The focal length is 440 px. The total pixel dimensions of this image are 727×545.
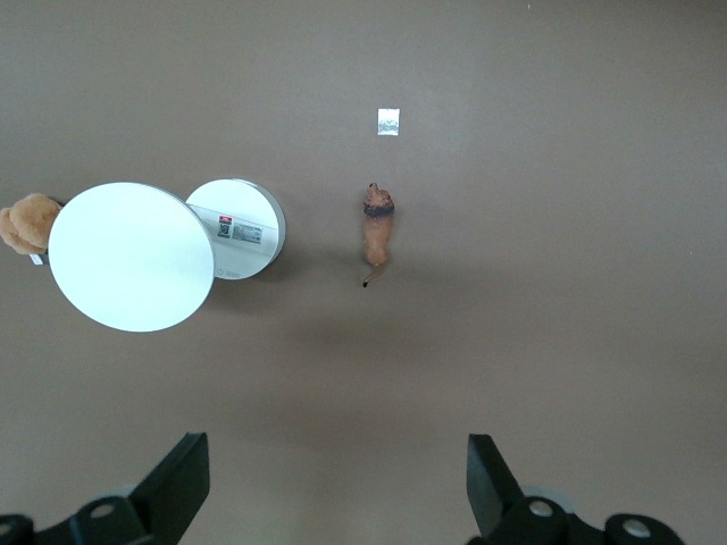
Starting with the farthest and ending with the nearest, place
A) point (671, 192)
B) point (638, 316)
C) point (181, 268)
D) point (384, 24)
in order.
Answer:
point (638, 316) > point (671, 192) > point (384, 24) > point (181, 268)

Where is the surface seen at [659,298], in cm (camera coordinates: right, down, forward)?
(36.7, 2.6, 54.7)

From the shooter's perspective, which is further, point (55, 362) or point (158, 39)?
point (55, 362)

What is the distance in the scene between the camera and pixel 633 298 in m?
0.55

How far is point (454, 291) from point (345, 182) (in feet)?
0.63

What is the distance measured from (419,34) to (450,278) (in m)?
0.28

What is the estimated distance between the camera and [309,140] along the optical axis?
515mm

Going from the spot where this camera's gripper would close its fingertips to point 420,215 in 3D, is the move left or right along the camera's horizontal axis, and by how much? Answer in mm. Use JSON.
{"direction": "right", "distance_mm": 75}

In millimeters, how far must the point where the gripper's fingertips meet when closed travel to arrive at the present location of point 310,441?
483

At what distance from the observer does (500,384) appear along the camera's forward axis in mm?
583

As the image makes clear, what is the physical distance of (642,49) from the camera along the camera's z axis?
1.575ft

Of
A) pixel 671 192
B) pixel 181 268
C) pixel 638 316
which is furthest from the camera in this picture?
pixel 638 316

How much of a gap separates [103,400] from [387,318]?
41.2 cm

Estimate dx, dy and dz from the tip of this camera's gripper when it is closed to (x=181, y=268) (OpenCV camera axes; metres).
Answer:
(-0.131, -0.069, 0.170)

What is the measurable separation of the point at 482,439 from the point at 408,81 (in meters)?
0.45

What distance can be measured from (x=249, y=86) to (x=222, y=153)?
83 millimetres

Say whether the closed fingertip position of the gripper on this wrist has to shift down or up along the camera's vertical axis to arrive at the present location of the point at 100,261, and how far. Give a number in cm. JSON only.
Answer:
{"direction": "up", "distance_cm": 7.4}

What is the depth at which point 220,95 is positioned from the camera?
506mm

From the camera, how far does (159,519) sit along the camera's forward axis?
11.6cm

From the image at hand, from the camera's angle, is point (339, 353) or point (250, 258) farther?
point (339, 353)

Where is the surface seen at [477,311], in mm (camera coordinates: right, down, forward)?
(140, 43, 559)

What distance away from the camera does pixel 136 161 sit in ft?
1.73

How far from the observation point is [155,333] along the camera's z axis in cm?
58.0

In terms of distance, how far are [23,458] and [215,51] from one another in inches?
24.74

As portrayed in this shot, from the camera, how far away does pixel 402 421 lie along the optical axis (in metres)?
0.60

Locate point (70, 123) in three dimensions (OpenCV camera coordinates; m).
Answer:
(-0.352, -0.183, 0.518)

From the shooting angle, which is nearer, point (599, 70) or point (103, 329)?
point (599, 70)
